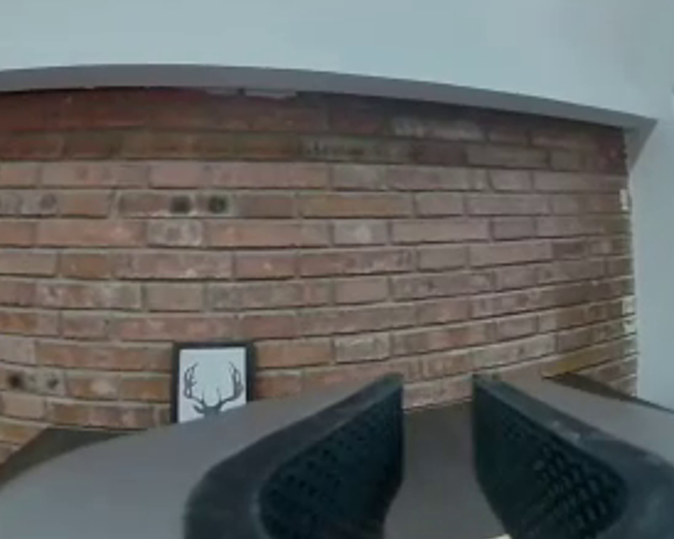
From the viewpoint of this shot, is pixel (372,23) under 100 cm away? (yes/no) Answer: yes
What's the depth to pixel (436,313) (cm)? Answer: 77.2 cm
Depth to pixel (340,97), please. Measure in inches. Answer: 28.6 in
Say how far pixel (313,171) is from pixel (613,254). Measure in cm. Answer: 80.4 cm
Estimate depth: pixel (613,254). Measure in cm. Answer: 81.3 cm
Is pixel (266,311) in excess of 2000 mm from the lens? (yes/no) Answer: no
